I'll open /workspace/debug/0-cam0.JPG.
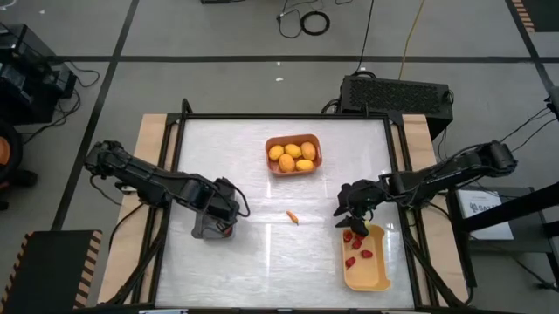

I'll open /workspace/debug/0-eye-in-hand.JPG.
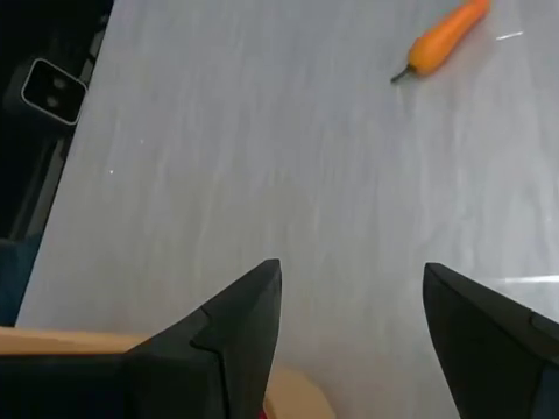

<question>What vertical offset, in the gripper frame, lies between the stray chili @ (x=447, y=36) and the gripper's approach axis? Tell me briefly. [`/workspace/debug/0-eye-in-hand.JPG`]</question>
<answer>7.2 centimeters up in the wrist view.</answer>
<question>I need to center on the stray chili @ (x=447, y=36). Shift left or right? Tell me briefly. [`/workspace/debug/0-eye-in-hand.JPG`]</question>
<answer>right</answer>
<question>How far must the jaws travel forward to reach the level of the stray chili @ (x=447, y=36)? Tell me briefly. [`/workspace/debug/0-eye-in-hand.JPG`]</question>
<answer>11.8 centimeters in the pointing direction.</answer>
